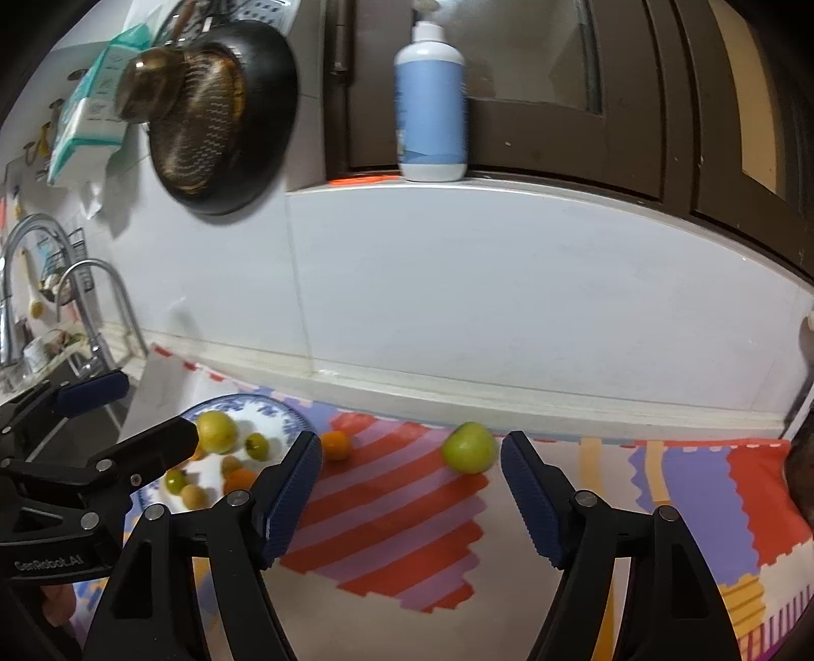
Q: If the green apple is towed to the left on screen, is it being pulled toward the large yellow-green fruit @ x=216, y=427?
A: yes
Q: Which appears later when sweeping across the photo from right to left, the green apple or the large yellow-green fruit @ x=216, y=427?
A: the large yellow-green fruit
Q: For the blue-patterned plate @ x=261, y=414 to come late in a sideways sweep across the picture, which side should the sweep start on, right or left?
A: right
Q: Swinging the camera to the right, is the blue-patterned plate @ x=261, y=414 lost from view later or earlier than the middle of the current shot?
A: earlier
